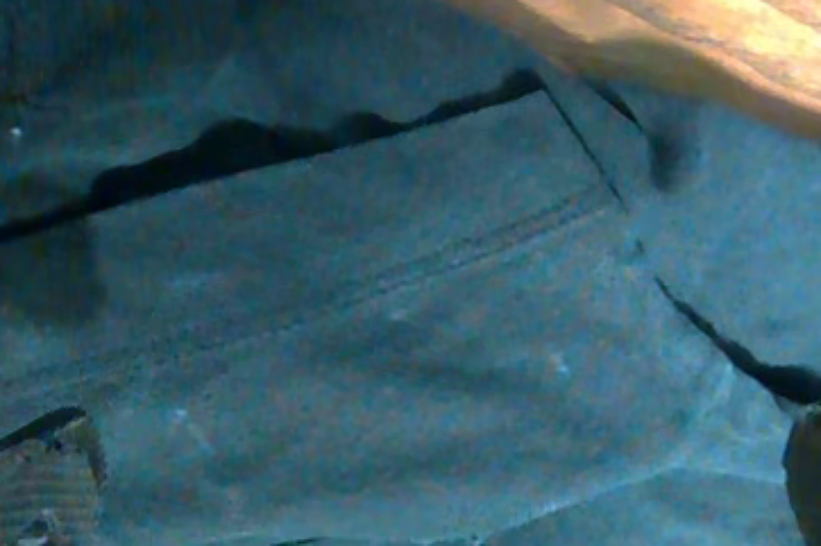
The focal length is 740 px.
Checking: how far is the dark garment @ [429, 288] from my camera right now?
Roughly 134 mm.
